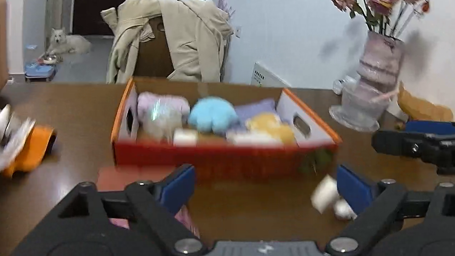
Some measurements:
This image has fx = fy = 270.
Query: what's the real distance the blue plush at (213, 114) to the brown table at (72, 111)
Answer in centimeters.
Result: 29.0cm.
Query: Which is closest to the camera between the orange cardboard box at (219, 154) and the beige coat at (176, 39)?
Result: The orange cardboard box.
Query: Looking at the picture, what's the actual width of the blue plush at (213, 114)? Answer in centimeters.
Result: 9.2cm.
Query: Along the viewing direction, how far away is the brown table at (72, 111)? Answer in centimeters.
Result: 42.1cm.
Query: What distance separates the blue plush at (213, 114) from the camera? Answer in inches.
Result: 18.6in.
